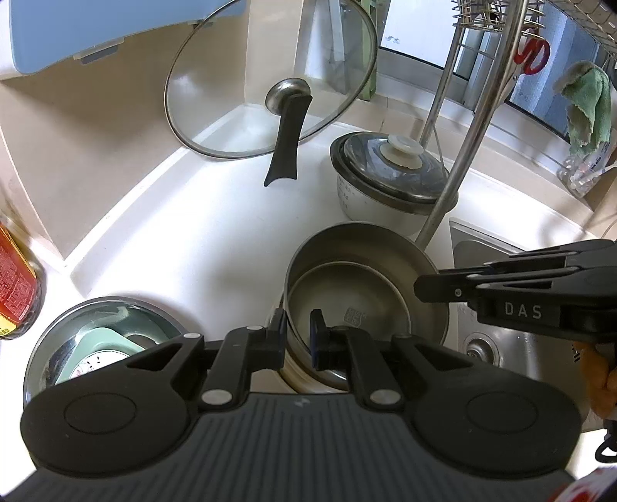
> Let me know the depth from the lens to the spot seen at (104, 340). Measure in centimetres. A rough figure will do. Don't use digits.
twenty-three centimetres
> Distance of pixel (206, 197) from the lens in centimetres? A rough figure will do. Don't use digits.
forty-one centimetres
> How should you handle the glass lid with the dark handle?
Grip it firmly by its handle and set it down gently so the glass doesn't crack.
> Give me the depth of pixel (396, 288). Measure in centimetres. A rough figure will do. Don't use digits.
twenty-one centimetres
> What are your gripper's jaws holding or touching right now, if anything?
The rim of a metal pot
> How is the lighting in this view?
Bright, with a washed-out white counter
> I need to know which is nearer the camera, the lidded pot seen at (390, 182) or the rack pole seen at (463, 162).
the rack pole
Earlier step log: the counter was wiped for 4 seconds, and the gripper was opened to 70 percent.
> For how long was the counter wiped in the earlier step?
4 seconds
